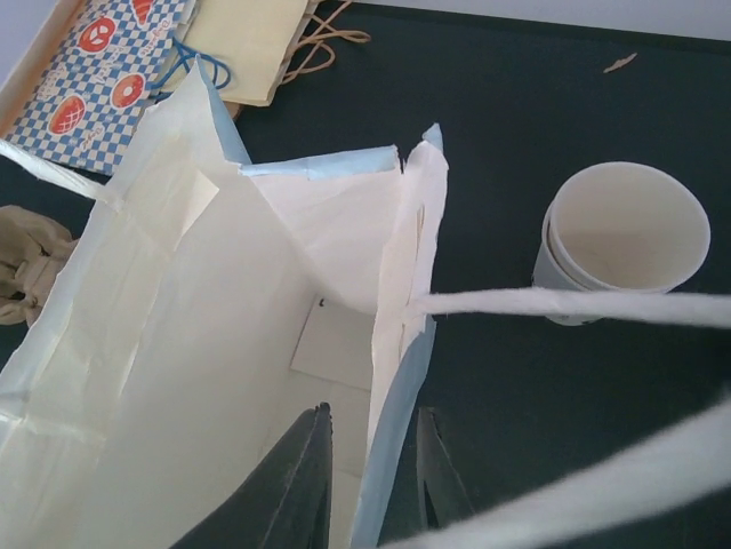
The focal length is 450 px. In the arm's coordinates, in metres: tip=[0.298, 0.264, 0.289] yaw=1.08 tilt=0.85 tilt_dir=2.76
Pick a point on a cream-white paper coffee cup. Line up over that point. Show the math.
Cream-white paper coffee cup: pixel (625, 229)
Going straight down, the gripper lands at: (414, 452)
Offset right in the picture ≈ 0.154 m
Offset up in the picture ≈ 0.144 m
Picture right, in the arm's axes = (cos(yaw), sin(yaw)) = (cos(1.08), sin(1.08)) = (0.471, 0.882)
Picture up, in the arm's axes = (-sin(yaw), cos(yaw)) = (-0.882, 0.471)
Move = offset right · picture right + offset up · picture up = 0.154 · (0.471, 0.882) + 0.144 · (-0.882, 0.471) = (-0.054, 0.204) m
Goal = tip + move = (0.298, 0.264) + (-0.054, 0.204) = (0.244, 0.468) m
Distance to move = √((-0.054)² + 0.204²) = 0.211 m
Lined up to begin with (within 0.02 m)? 0.211 ≥ 0.02, so no
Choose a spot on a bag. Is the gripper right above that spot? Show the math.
Bag: pixel (209, 273)
Going straight down, the gripper lands at: (414, 452)
Offset right in the picture ≈ -0.086 m
Offset up in the picture ≈ 0.074 m
Picture right, in the arm's axes = (cos(yaw), sin(yaw)) = (cos(1.08), sin(1.08)) = (0.471, 0.882)
Picture up, in the arm's axes = (-sin(yaw), cos(yaw)) = (-0.882, 0.471)
Move = offset right · picture right + offset up · picture up = -0.086 · (0.471, 0.882) + 0.074 · (-0.882, 0.471) = (-0.106, -0.041) m
Goal = tip + move = (0.298, 0.264) + (-0.106, -0.041) = (0.192, 0.223) m
Distance to move = √((-0.106)² + (-0.041)²) = 0.114 m
Lined up (within 0.02 m)? 0.114 ≥ 0.02, so no
